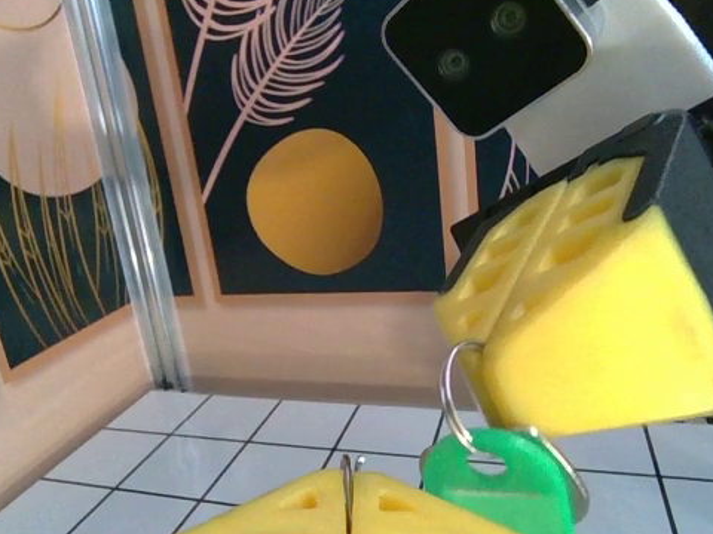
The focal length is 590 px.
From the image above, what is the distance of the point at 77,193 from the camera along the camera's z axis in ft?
2.34

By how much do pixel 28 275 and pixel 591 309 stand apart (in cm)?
67.8

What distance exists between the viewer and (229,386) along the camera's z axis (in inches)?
33.27

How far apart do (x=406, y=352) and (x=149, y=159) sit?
421 mm

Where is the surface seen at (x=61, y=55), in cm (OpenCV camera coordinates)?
(-35.3, -25.3, 69.5)

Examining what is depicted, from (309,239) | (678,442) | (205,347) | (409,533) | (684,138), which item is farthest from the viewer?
(205,347)

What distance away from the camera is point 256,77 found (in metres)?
0.70

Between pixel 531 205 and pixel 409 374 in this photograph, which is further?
pixel 409 374

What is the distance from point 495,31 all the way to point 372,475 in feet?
0.37

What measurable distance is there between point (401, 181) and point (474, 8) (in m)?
0.54

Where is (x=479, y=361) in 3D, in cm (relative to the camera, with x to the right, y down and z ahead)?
(2.0, 1.5, 9.5)

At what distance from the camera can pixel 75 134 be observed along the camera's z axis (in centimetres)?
71.2

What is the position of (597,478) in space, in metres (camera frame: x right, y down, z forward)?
(0.212, 0.187, 0.515)

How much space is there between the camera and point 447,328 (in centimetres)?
11.1

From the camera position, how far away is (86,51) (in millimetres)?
718

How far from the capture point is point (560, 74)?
0.482 feet

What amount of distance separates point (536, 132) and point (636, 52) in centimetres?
3.3

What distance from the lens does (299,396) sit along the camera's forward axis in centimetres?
81.0

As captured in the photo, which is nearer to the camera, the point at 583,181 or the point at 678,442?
the point at 583,181

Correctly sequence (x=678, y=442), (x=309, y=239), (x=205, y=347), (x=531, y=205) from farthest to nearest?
(x=205, y=347) → (x=309, y=239) → (x=678, y=442) → (x=531, y=205)

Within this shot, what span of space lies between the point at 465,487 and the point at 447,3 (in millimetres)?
114

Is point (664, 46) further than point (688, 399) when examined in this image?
Yes

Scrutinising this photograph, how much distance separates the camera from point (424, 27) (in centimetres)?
15.3
